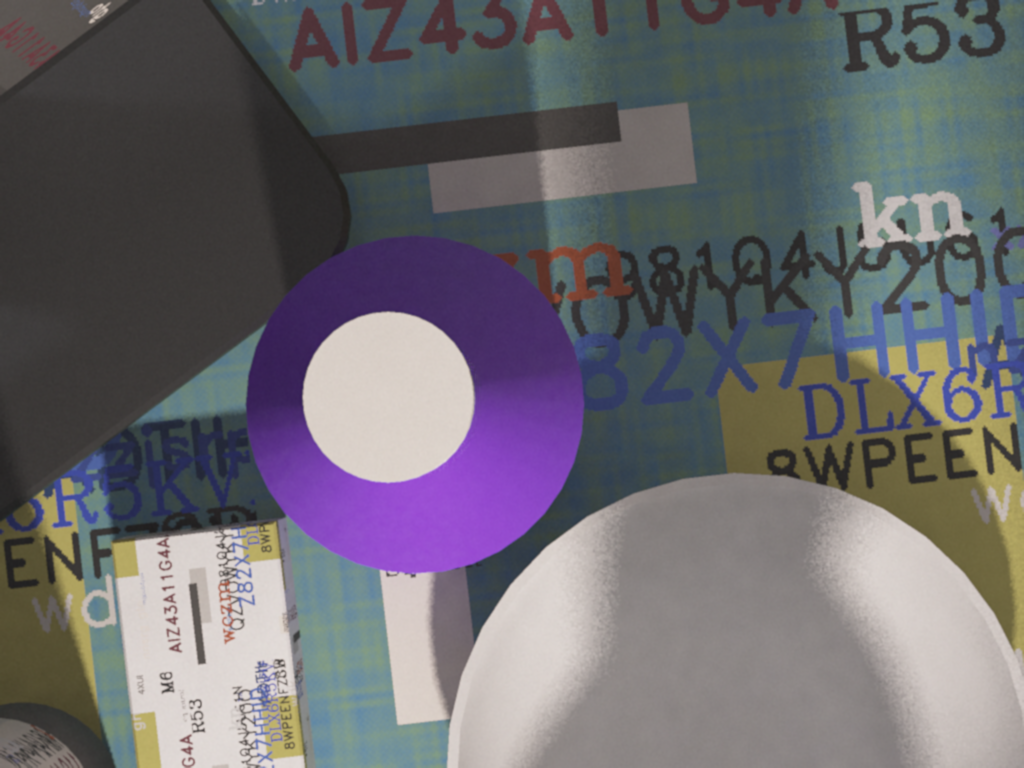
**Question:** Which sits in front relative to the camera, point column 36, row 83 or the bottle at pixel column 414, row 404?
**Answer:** bottle at pixel column 414, row 404

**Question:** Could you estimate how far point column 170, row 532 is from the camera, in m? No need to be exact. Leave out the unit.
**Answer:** 0.70

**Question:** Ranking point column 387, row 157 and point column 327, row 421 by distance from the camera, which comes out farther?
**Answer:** point column 387, row 157

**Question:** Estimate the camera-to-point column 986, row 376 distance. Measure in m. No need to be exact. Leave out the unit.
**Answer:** 0.72

